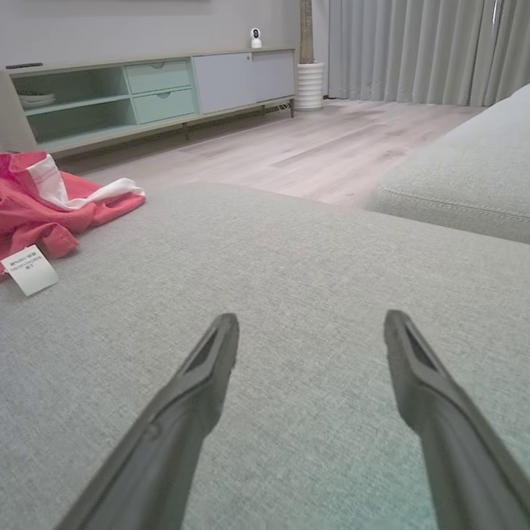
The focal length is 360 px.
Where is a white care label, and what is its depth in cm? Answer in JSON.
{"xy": [29, 267], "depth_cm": 25.8}
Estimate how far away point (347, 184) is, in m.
1.551
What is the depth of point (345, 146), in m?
2.116
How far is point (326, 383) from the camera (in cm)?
16.9
